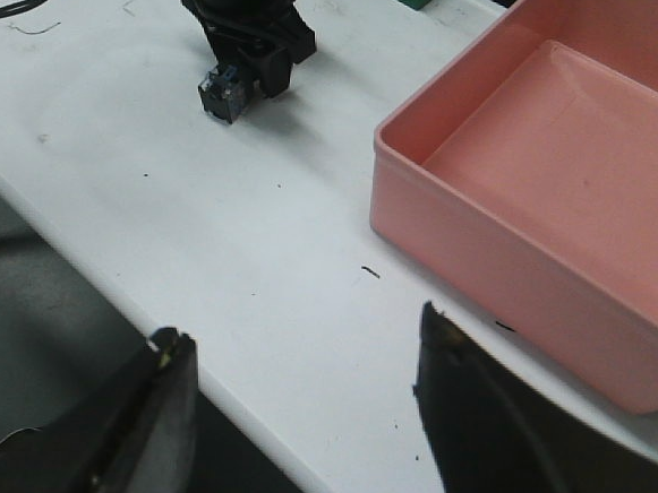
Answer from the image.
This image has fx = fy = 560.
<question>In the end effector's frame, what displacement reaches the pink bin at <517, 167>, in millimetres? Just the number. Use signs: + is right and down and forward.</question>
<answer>(177, 56, 343)</answer>
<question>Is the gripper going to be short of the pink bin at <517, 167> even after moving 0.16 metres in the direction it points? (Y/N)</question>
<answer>Y.</answer>
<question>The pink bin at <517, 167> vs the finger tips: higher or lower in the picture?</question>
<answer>Higher.</answer>
